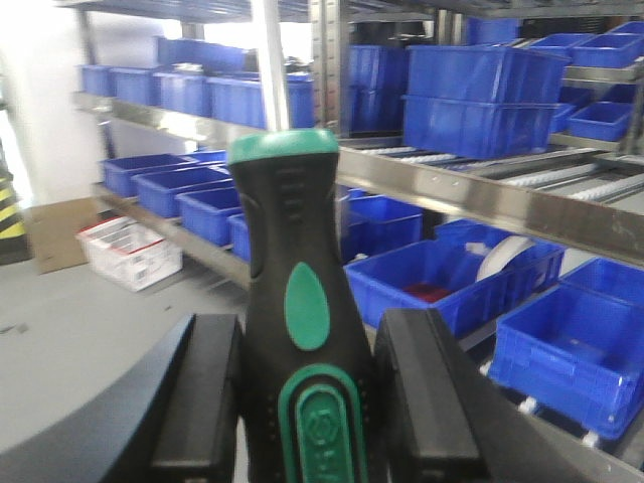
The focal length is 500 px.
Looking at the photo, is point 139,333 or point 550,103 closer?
point 550,103

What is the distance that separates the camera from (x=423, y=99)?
5.074 feet

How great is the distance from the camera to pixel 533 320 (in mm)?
1406

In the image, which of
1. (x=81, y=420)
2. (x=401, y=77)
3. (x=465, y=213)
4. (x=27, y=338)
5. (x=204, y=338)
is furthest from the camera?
(x=27, y=338)

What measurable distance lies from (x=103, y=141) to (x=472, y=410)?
10.455 feet

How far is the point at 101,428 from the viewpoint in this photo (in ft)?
0.240

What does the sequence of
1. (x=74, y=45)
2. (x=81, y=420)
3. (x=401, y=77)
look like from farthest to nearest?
(x=74, y=45) → (x=401, y=77) → (x=81, y=420)

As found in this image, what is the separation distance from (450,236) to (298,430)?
1.739 m

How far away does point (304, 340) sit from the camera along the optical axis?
103 mm

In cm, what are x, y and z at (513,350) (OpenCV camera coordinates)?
(48.5, 31.5, 120.8)

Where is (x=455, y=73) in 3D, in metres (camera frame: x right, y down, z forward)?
(0.417, -0.428, 1.458)

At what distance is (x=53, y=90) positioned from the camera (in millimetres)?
2759

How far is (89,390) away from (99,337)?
1.145ft

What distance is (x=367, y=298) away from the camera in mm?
1449

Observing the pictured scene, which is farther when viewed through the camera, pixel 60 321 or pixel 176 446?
pixel 60 321

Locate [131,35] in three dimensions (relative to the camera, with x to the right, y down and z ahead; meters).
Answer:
(-1.056, -1.078, 2.915)

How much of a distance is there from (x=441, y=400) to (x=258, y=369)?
0.128 ft

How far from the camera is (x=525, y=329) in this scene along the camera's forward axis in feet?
4.523

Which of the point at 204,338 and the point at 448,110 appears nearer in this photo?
the point at 204,338

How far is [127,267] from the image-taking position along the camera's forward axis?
2.398 m

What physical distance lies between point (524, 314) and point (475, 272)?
0.334m

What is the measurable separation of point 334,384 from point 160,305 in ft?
7.757

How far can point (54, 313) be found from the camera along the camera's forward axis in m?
2.293
